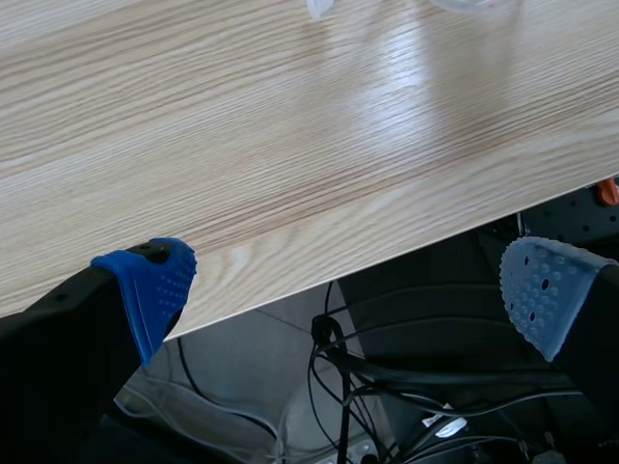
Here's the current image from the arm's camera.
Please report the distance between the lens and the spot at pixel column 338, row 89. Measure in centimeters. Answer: 23.6 centimetres, roughly.
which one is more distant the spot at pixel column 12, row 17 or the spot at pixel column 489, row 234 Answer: The spot at pixel column 489, row 234 is further away.
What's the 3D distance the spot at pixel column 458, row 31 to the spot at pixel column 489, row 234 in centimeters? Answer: Straight line: 25.2 centimetres.
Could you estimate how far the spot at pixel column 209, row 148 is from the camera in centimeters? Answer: It's 23.6 centimetres away.
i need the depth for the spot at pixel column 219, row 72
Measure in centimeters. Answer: About 24.2 centimetres from the camera.
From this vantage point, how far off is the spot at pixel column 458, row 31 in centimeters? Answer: 23.6 centimetres.
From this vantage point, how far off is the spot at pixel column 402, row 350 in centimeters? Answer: Roughly 42.0 centimetres from the viewpoint.
